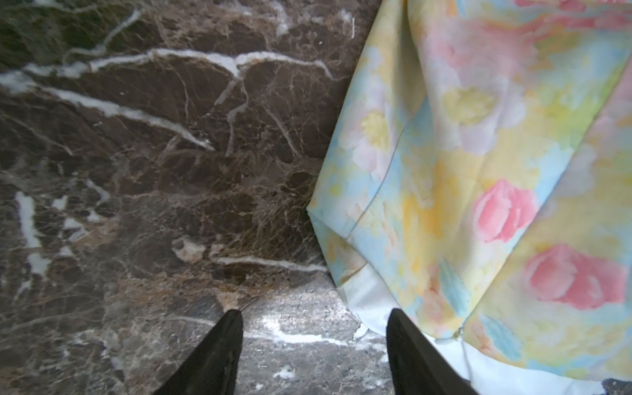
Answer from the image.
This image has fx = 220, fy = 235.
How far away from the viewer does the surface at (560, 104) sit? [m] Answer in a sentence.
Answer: The camera is separated from the surface at (560, 104) by 0.103 m.
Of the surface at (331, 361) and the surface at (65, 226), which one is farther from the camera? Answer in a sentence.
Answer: Of the pair the surface at (65, 226) and the surface at (331, 361), the one farther out is the surface at (331, 361).
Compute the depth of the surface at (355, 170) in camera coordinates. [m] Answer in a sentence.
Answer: From the viewpoint of this photo, the surface at (355, 170) is 0.115 m away.
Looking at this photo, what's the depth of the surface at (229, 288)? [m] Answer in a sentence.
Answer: The range from the camera to the surface at (229, 288) is 0.130 m.
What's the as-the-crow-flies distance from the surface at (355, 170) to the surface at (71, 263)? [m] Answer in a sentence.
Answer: The distance separating the surface at (355, 170) and the surface at (71, 263) is roughly 0.152 m.
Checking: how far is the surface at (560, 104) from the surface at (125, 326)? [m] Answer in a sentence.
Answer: The segment joining the surface at (560, 104) and the surface at (125, 326) has a length of 0.241 m.
